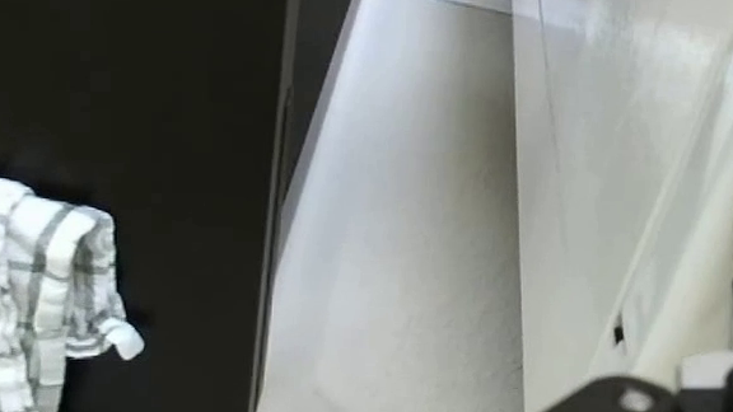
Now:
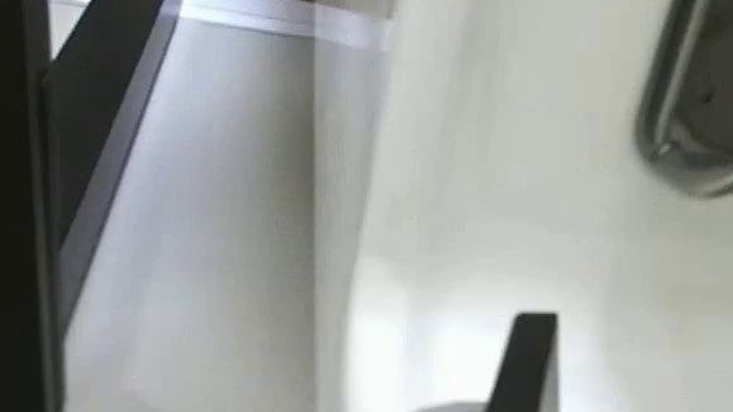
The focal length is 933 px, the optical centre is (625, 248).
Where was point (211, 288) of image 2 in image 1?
[393, 279]
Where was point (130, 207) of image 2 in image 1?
[320, 185]
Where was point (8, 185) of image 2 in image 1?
[243, 200]
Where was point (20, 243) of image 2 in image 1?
[247, 255]
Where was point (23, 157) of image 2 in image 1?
[261, 176]
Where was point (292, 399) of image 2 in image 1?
[466, 409]
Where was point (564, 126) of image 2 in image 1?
out of view
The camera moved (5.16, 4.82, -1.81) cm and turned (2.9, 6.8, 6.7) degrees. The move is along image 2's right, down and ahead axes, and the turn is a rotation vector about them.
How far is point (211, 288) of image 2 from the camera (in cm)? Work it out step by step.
Match in image 1: (393, 279)
Lens distortion: small
With the camera's turn undone = (393, 279) rotated by (-2.9, -6.8, -6.7) degrees = (279, 363)
Disparity in y = 363 - 288 = 75 px
Pixels from centre = 363 - 248 = 115 px
Depth = (focal length * move down - pixels from centre * move ahead) / disparity = (933 * 4.82 - 115 * (-1.81)) / 75 = (4497.06 - (-208.15)) / 75 = 4705.21 / 75 = 62.7 cm
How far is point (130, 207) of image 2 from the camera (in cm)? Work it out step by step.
Match in image 1: (320, 185)
Lens distortion: small
With the camera's turn undone = (320, 185) rotated by (-2.9, -6.8, -6.7) degrees = (190, 275)
Disparity in y = 275 - 207 = 68 px
Pixels from centre = 275 - 248 = 27 px
Depth = (focal length * move down - pixels from centre * move ahead) / disparity = (933 * 4.82 - 27 * (-1.81)) / 68 = (4497.06 - (-48.87)) / 68 = 4545.93 / 68 = 66.9 cm
